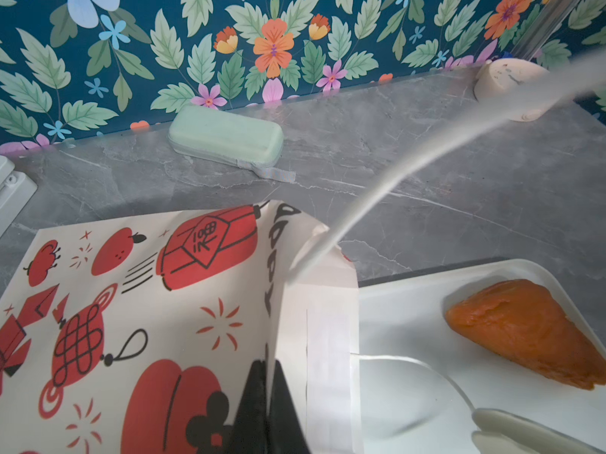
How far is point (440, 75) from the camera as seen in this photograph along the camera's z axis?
573 mm

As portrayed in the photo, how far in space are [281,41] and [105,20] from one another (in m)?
0.256

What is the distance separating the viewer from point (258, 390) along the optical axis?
0.076 m

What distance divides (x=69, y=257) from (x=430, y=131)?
544 millimetres

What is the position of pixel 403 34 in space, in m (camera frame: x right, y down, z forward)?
(0.185, -0.339, 0.513)

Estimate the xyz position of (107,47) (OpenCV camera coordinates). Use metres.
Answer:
(-0.277, -0.238, 0.328)

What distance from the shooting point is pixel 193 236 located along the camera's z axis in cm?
16.8

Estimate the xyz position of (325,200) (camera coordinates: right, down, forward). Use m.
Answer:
(0.030, -0.036, 0.382)

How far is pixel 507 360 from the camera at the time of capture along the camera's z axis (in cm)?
30.4

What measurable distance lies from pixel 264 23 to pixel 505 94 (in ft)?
1.359

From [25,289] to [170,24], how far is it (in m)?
0.360

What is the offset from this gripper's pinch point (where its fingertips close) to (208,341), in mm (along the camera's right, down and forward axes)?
(-37, 5, 38)

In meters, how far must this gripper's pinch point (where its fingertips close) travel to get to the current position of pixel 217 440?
0.044

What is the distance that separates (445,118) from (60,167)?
0.655 m

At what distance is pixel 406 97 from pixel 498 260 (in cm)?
31.9

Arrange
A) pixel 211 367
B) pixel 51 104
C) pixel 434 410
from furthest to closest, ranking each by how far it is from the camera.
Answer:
pixel 51 104 → pixel 434 410 → pixel 211 367

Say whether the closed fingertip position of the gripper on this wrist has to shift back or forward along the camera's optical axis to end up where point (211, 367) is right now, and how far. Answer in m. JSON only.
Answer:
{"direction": "forward", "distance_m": 0.030}

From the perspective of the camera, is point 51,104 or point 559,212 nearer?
point 51,104

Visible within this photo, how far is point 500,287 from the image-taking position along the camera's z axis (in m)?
0.314

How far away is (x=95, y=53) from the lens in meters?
0.326

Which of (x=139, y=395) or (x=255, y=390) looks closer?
(x=255, y=390)

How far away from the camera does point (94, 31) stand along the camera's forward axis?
1.015 feet

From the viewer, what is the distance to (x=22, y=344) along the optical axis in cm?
16.2

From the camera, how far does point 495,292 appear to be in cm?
31.0

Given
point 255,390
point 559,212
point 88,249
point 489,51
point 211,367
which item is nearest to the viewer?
point 255,390

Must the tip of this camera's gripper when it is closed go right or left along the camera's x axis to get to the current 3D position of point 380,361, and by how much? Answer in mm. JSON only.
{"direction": "right", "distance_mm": 93}

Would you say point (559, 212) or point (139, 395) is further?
point (559, 212)
